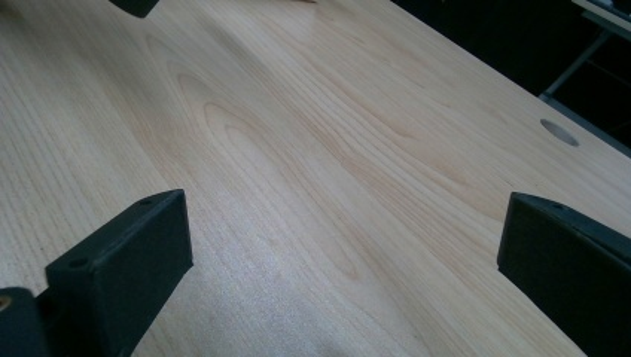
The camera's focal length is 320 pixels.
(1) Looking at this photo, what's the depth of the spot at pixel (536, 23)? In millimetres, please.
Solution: 1521 mm.
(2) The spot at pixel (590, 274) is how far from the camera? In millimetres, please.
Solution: 61 mm.
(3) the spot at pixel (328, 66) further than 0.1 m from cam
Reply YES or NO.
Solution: YES.
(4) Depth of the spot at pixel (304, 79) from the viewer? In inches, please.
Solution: 9.6 in.
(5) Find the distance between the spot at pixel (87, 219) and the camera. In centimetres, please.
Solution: 11.4 cm.
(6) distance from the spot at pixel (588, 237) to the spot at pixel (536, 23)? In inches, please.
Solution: 75.6 in.
